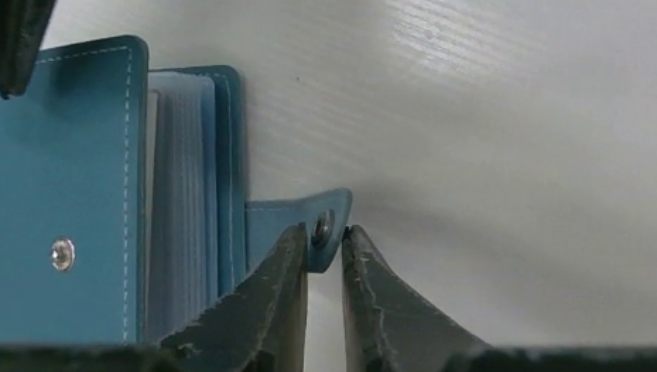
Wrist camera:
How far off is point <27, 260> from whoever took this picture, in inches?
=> 6.2 in.
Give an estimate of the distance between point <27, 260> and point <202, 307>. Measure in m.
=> 0.049 m.
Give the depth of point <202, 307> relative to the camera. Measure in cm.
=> 17.7 cm.
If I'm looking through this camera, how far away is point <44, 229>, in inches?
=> 6.0 in.
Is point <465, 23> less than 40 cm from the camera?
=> Yes.
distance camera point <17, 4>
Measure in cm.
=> 11.5 cm.
